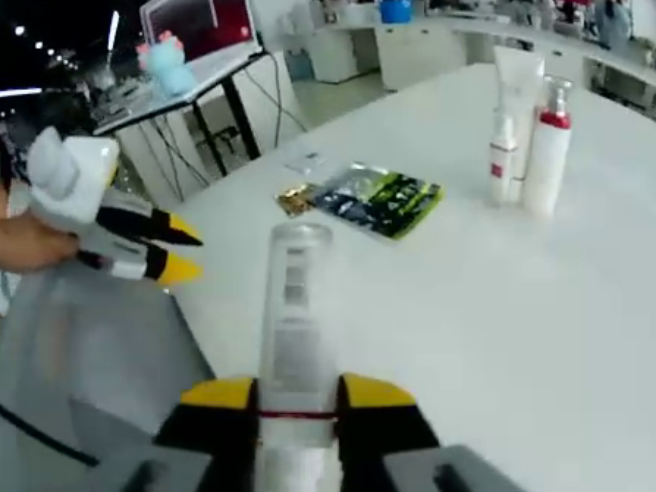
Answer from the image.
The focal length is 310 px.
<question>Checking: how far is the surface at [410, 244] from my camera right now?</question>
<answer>~32.4 cm.</answer>
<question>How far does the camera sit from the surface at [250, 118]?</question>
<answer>~189.6 cm.</answer>
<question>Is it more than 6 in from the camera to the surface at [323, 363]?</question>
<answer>Nope.</answer>
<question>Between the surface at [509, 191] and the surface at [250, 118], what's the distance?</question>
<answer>~190.1 cm.</answer>
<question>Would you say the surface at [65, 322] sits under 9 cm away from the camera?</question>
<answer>Nope.</answer>
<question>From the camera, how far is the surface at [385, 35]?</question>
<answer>~243.1 cm.</answer>
